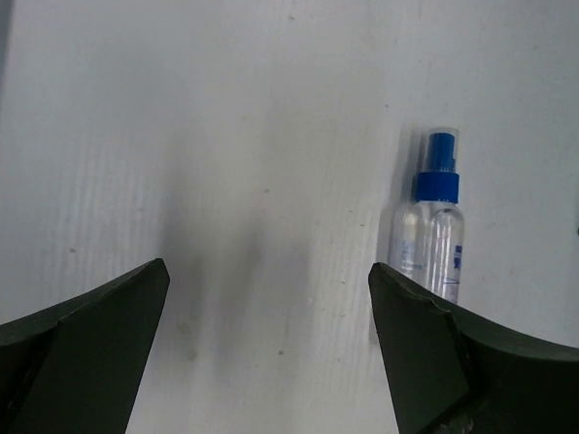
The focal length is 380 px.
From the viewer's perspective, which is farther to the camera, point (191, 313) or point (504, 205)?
point (504, 205)

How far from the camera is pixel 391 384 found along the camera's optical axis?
0.403ft

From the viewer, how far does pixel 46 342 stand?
7.3 cm

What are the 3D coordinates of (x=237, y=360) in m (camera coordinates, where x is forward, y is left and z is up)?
(0.205, 0.028, -0.079)

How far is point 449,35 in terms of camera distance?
0.756ft

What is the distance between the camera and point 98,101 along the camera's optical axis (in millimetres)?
189

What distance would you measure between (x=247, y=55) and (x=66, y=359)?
0.566 ft

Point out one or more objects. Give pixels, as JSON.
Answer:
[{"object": "small clear spray bottle", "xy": [429, 233]}]

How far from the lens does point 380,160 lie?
0.22m

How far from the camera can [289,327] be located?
21.1cm

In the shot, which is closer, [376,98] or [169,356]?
[169,356]

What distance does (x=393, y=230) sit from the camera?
224 millimetres

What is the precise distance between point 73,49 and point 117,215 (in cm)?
8.4

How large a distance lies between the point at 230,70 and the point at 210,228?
0.277 ft

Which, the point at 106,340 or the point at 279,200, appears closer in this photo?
the point at 106,340

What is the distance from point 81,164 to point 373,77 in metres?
0.16

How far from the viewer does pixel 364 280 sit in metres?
0.22

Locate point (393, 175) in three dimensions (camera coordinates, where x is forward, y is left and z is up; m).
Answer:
(0.224, -0.061, 0.024)
